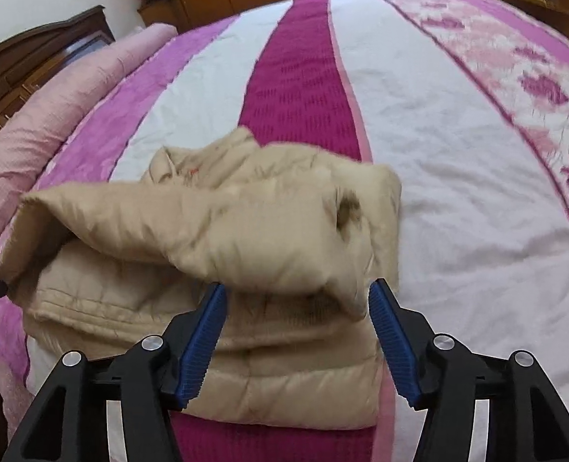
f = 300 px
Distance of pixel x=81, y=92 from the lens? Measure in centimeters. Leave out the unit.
82.1
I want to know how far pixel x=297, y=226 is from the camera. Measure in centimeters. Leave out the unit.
15.8
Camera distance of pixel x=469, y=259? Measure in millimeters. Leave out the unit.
207
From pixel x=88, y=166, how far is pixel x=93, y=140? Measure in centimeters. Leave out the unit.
15.5
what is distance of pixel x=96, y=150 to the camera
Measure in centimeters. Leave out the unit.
61.9
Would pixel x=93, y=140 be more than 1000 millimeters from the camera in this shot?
no
